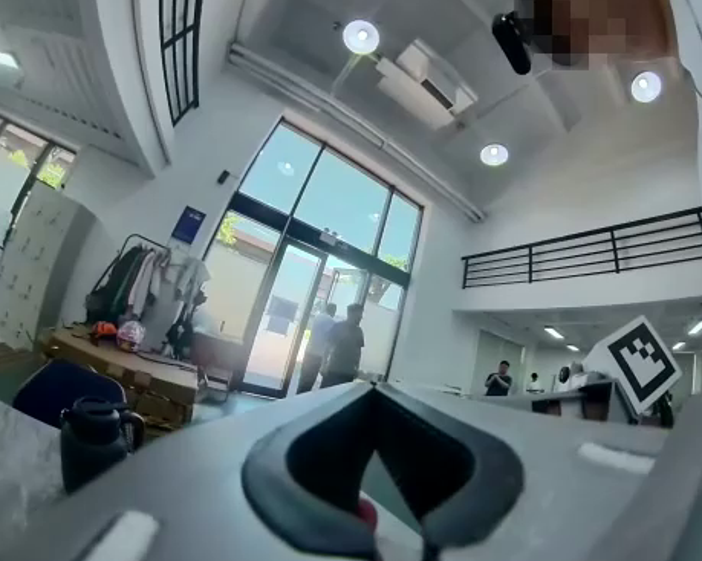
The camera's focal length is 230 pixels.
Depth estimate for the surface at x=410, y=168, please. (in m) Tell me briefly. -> Roughly 4.06 m.
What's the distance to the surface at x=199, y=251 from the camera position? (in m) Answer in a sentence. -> The camera is 2.60 m from the surface at x=199, y=251.
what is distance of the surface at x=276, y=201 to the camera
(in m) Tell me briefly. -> 3.38 m from the camera.
